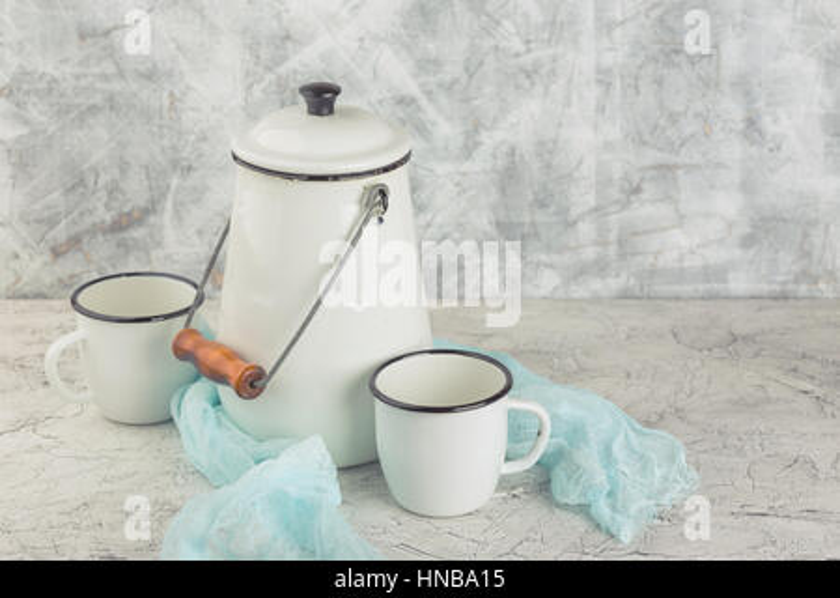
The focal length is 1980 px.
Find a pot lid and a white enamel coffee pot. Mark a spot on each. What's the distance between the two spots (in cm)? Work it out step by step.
Pot lid: at (322, 141), depth ≈ 111.3 cm
White enamel coffee pot: at (294, 277), depth ≈ 112.2 cm
Offset across the image ≈ 7.8 cm
Depth offset = 112.2 − 111.3 = 0.9 cm
Total distance = √(offset across the image² + depth offset²) = √(7.8² + 0.9²) = 7.9 cm
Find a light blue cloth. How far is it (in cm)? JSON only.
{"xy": [310, 494], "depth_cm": 108.6}
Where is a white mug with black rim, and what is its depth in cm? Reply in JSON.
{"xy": [447, 428], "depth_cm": 108.7}
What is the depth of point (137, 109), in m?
1.399
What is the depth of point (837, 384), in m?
1.282
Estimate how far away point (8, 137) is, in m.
1.412
